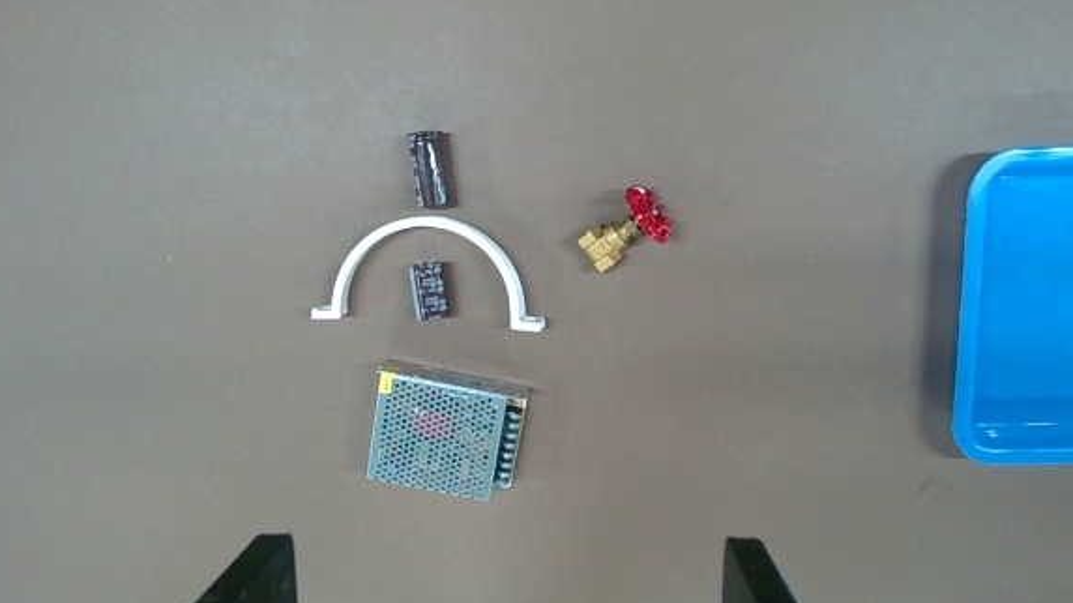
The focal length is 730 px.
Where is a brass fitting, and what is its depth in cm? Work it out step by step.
Position in the image: (605, 244)
Endpoints: (589, 256), (636, 222)
Span in the image = √((636 - 589)² + (256 - 222)²) = 58 px
Real span ≈ 4.8 cm
Distance = focal length · real span / span in the image = 730 · 4.8 / 58 = 60.4 cm
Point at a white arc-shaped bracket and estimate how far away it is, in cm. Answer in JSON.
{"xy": [525, 323], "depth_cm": 61.5}
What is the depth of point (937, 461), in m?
0.645
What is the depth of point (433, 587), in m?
0.689
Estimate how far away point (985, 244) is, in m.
0.605
